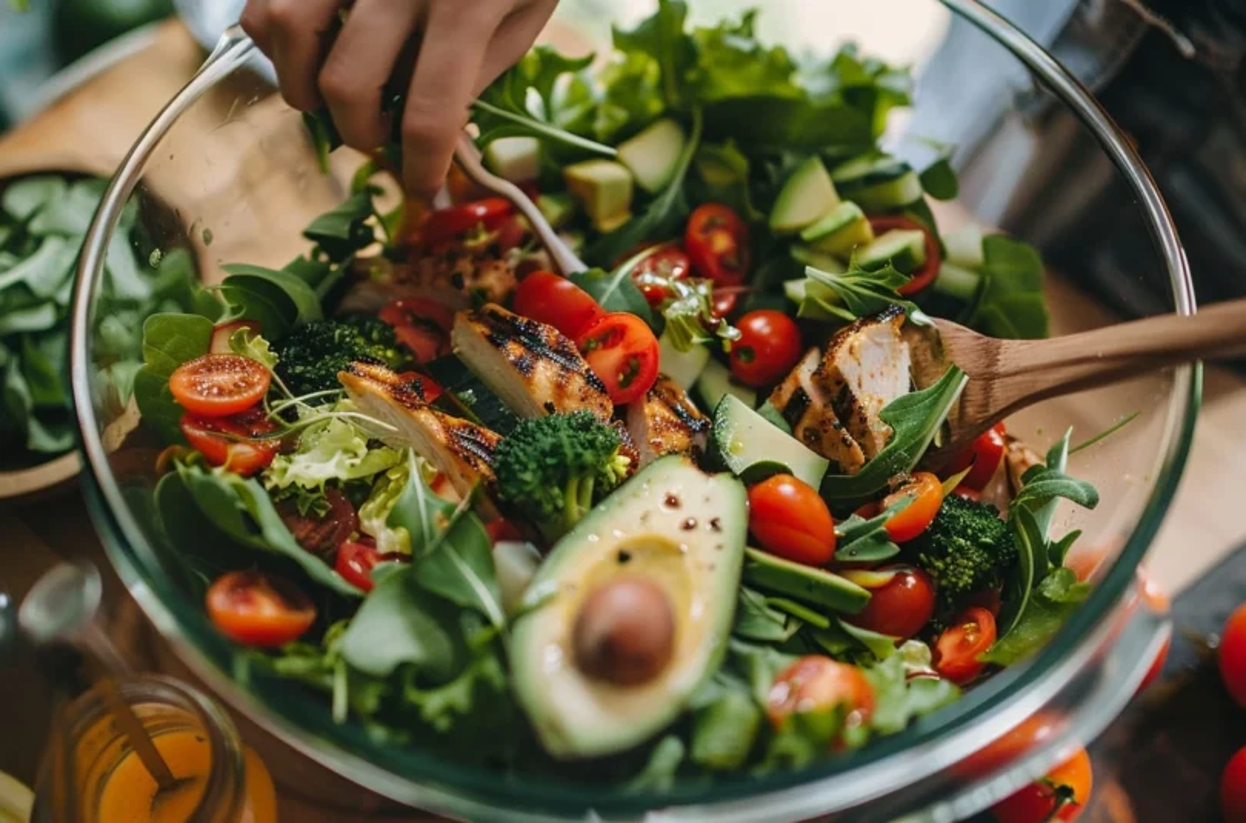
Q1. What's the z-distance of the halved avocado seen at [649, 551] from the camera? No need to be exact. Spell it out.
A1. forty-one centimetres

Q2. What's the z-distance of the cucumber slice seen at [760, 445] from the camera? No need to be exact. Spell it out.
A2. forty-seven centimetres

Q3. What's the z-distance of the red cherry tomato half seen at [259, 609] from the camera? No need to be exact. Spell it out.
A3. forty centimetres

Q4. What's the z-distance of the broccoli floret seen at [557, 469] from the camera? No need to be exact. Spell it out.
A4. forty-three centimetres

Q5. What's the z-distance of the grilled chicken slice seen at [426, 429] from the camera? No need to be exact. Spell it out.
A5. forty-five centimetres

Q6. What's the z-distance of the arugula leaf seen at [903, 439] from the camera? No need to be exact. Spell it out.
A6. forty-seven centimetres

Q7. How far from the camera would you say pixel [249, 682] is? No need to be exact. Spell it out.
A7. thirty-seven centimetres

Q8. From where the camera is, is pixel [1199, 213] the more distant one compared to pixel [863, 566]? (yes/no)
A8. yes

